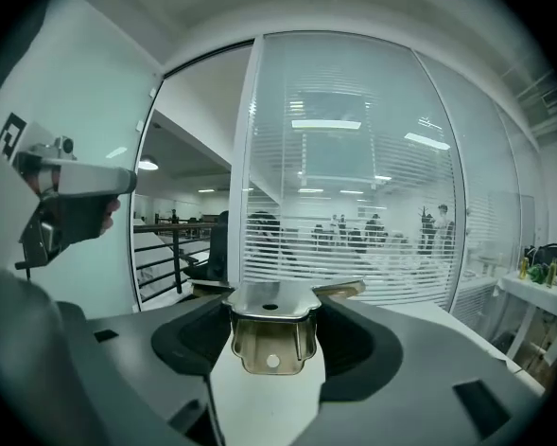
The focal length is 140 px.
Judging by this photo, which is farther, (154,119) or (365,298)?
(154,119)

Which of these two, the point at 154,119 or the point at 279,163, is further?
the point at 154,119

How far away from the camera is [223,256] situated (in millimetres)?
1433

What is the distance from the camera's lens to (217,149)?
2117 millimetres

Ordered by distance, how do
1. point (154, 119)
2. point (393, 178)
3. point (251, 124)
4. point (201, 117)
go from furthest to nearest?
point (201, 117) → point (154, 119) → point (251, 124) → point (393, 178)

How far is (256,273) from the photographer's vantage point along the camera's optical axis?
0.576 metres

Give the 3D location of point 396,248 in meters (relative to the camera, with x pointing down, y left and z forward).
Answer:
(0.100, -0.475, 0.481)

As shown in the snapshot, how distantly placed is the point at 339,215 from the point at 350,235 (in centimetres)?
8.6

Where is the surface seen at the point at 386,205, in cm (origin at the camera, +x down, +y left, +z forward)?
(-7.2, -42.5, 49.2)

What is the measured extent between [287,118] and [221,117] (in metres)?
2.351

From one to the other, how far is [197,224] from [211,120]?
167.1cm

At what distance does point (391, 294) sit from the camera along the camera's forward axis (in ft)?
1.554

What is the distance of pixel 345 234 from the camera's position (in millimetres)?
522

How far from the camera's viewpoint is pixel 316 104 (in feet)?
1.730

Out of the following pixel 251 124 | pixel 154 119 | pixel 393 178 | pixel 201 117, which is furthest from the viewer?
pixel 201 117

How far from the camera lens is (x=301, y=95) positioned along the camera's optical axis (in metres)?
0.535

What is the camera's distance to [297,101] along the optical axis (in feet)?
1.771

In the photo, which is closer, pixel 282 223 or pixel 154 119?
pixel 282 223

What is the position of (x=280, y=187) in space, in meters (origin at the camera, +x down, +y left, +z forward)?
(-0.140, -0.008, 0.565)

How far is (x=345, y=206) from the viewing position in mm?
523

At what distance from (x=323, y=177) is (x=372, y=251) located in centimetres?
34.5

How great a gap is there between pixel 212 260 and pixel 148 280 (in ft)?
2.459

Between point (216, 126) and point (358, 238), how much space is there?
2617 mm
